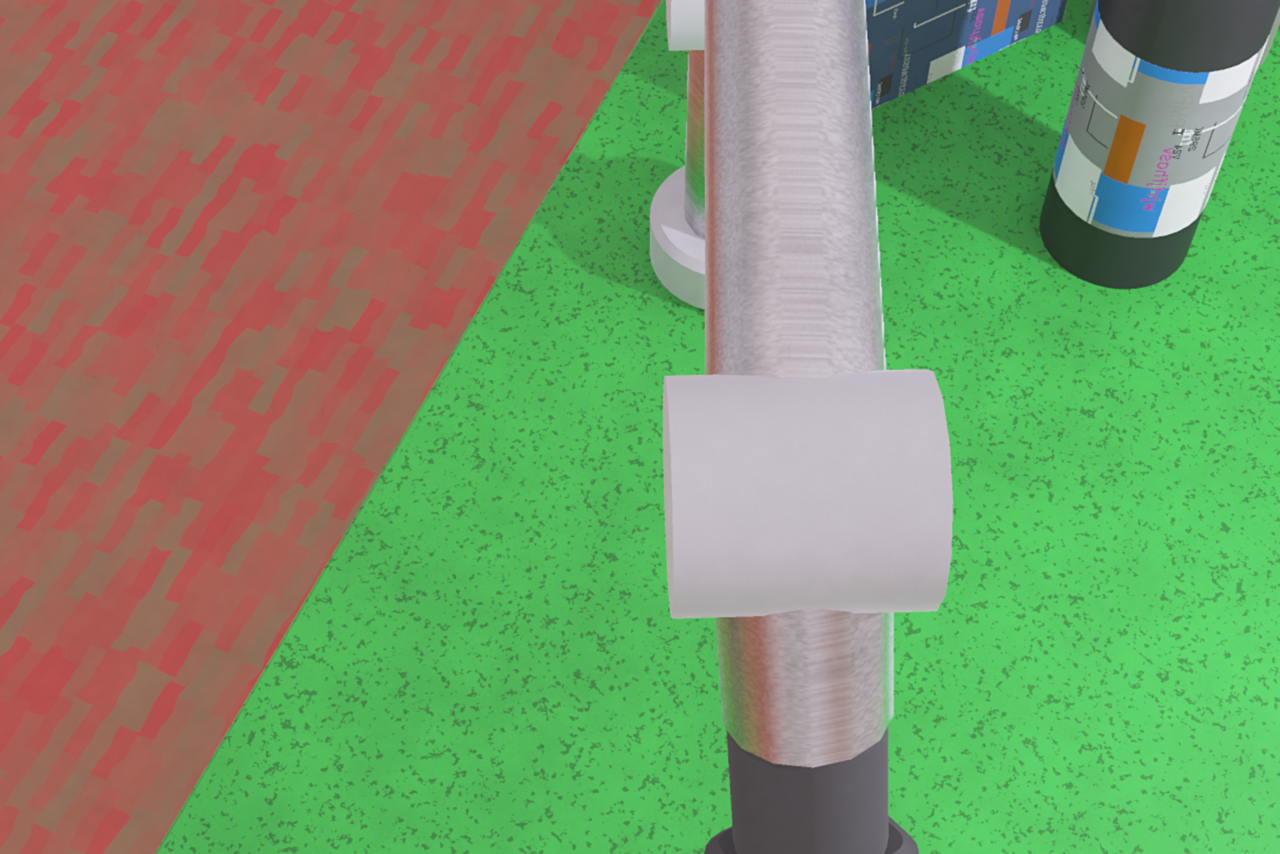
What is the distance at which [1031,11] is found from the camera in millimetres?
1024

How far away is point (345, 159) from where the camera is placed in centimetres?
216.9

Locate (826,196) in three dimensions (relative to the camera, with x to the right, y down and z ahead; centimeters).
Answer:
(4.8, -5.9, 48.5)

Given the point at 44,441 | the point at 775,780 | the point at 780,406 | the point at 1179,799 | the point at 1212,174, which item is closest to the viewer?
the point at 780,406

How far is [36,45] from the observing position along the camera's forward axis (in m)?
2.27

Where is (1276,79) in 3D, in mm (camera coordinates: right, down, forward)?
(344, -188, 1024)

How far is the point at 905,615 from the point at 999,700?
56mm

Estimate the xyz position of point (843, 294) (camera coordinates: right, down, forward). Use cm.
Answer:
(5.1, -3.3, 47.2)

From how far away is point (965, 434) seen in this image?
35.15 inches

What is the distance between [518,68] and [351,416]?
1.729 ft

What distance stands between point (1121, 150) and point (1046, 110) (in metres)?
0.15

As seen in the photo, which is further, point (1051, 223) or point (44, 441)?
point (44, 441)

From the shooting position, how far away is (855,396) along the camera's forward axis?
0.45 metres

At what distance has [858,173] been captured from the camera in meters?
0.50

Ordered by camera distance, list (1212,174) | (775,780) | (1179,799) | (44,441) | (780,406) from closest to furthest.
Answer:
(780,406)
(775,780)
(1179,799)
(1212,174)
(44,441)

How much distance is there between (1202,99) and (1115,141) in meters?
0.05

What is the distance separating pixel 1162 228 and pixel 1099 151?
2.22 inches

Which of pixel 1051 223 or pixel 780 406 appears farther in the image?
pixel 1051 223

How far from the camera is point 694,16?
0.78 meters

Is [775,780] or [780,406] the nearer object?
[780,406]

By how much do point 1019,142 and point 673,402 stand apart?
1.970ft

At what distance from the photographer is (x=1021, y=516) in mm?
867

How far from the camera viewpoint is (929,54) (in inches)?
39.43
